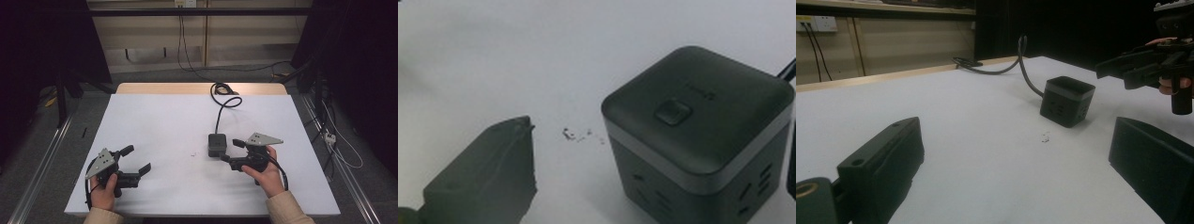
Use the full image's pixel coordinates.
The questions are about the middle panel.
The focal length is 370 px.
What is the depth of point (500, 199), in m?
0.076
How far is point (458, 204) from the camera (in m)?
0.066
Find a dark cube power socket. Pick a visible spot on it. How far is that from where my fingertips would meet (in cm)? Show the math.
Where the fingertips would meet: pixel (658, 136), depth ≈ 11.2 cm
Dark cube power socket: pixel (698, 141), depth ≈ 12.6 cm
Forward = object depth − fingertip depth = 12.6 − 11.2 = 1.4 cm
Right of the fingertips ≈ 1.5 cm
Down from the fingertips ≈ 0.3 cm
Total distance = √(forward² + right² + down²) = √(1.4² + 1.5² + 0.3²) = 2.1 cm
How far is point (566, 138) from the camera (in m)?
0.223
